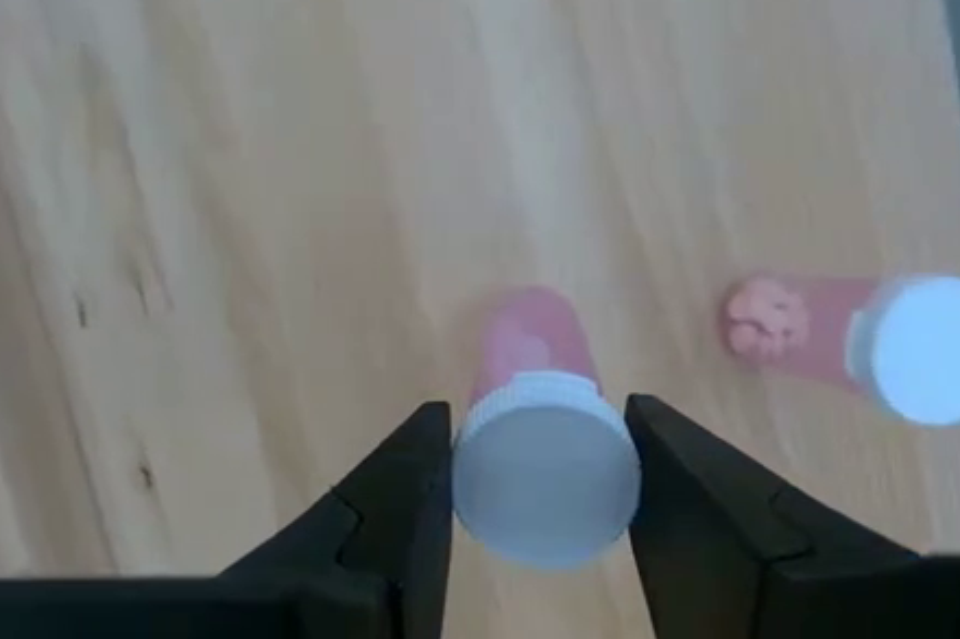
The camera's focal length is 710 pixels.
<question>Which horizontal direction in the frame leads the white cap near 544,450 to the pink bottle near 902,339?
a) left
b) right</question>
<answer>b)</answer>
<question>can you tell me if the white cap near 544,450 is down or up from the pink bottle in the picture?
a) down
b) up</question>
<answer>a)</answer>
